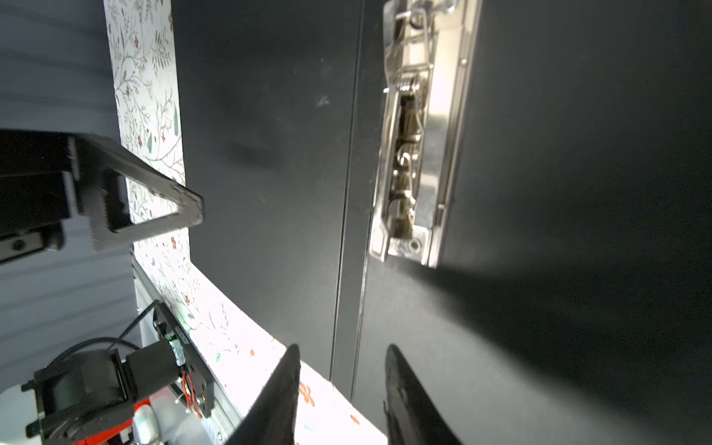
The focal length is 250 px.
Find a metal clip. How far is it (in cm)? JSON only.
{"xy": [428, 34], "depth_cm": 9.6}
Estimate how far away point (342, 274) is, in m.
0.147
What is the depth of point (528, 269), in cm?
9.1
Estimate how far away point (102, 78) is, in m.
0.453
